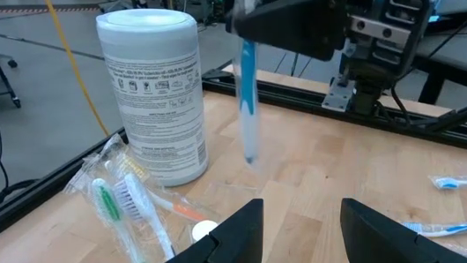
* **L/R offset to the white toothbrush seen at <435, 229>:** right: 20.1 cm
* **depth reading for the white toothbrush seen at <435, 229>:** 37.4 cm
